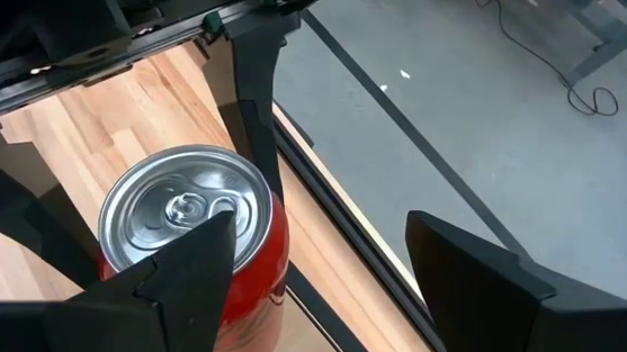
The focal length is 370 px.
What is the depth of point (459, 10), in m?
2.203
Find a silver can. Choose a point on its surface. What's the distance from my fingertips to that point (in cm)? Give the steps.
Where the fingertips would meet: pixel (326, 224), depth: about 10.9 cm
Silver can: pixel (195, 181), depth: about 12.1 cm
Ahead = object depth - fingertip depth = 12.1 - 10.9 = 1.2 cm
Right of the fingertips: about -4.2 cm
Down from the fingertips: about -1.2 cm
Straight-line distance = sqrt(ahead^2 + right^2 + down^2) = sqrt(1.2^2 + (-4.2)^2 + (-1.2)^2) = 4.5 cm
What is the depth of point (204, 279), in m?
0.079
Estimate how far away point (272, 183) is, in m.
0.151
